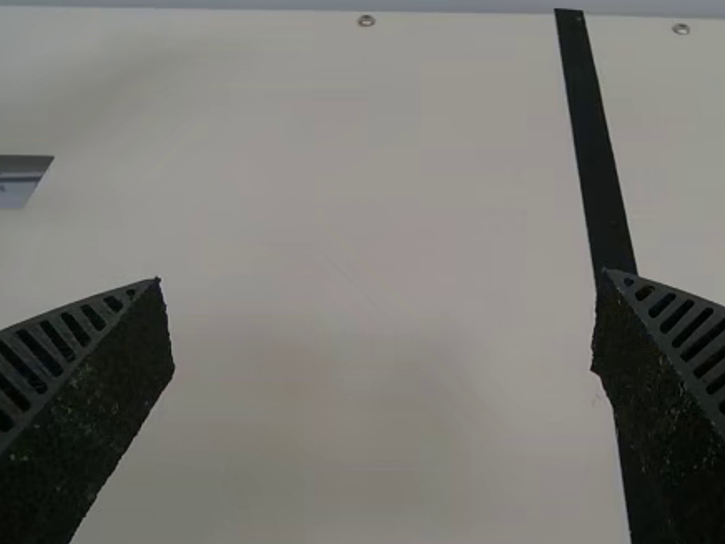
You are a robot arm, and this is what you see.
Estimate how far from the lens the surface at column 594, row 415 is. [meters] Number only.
0.299

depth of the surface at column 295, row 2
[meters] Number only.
0.617

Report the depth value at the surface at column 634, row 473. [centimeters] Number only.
27.6

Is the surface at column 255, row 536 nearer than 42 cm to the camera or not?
Yes

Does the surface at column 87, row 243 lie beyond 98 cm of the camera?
No

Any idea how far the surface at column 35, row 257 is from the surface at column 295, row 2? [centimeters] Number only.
35.1

